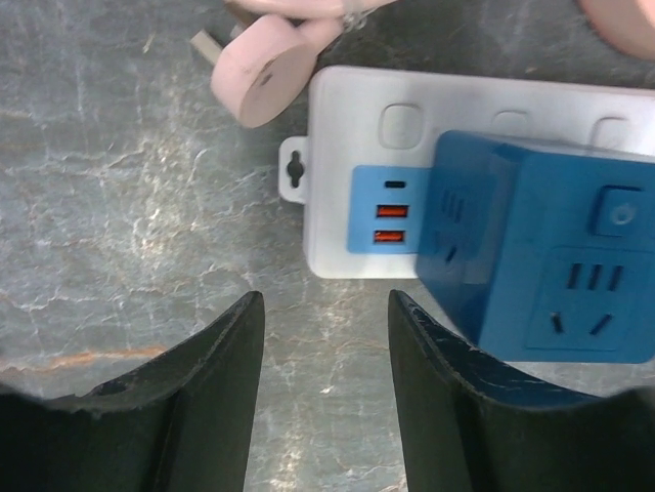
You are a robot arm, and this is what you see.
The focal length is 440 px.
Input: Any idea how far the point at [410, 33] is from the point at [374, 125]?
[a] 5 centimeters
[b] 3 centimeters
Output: [a]
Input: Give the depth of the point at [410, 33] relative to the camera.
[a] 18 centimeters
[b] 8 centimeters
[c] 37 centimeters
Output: [a]
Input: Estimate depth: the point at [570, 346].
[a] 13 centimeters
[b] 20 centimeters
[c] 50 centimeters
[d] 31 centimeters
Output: [a]
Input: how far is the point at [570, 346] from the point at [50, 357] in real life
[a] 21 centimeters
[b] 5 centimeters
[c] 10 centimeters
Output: [a]
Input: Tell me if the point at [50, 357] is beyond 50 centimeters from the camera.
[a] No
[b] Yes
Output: [a]
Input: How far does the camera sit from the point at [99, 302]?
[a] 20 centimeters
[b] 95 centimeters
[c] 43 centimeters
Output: [a]
